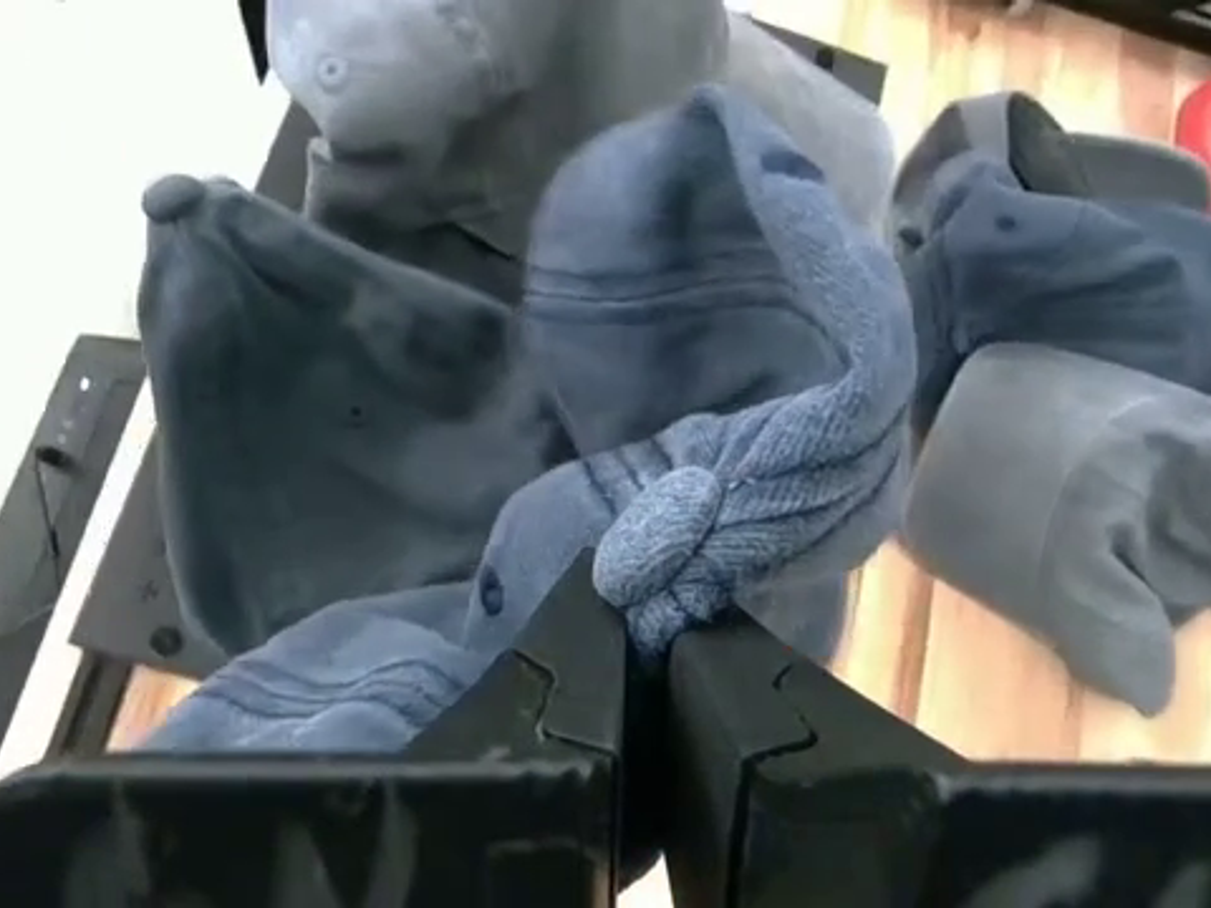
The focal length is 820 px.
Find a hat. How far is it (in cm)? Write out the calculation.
Pixel: (1113, 490)
Opposite edges: (1021, 625), (1179, 387)
Size in the image = sqrt((1179 - 1021)^2 + (625 - 387)^2) = 286 px
Physical size ≈ 15.6 cm
Depth = focal length * physical size / size in the image = 820 * 15.6 / 286 = 44.7 cm
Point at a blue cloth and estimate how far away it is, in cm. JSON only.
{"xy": [755, 493], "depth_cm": 9.2}
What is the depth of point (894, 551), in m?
0.474
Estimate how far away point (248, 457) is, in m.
0.211
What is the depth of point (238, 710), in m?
0.129
